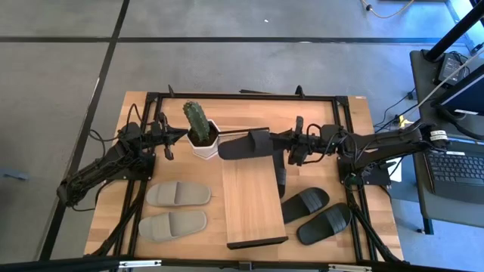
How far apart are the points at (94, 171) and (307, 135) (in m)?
0.74
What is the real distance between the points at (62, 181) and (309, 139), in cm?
88.0
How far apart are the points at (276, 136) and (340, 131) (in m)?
0.21
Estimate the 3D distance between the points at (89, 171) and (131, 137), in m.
0.20
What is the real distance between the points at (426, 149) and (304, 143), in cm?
35.1
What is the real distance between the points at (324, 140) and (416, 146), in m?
0.27
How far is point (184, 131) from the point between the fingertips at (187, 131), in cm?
1.3
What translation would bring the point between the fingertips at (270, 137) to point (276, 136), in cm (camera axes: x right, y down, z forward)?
1.9, -0.5, -1.0
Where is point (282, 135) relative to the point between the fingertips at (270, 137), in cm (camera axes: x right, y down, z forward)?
3.9, -0.8, -1.3
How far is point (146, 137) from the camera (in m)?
0.88
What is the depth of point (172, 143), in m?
0.90
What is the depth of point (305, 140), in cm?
78.4
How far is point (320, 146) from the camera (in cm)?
77.6
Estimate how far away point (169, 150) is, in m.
0.86
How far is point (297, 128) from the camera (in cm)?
73.7
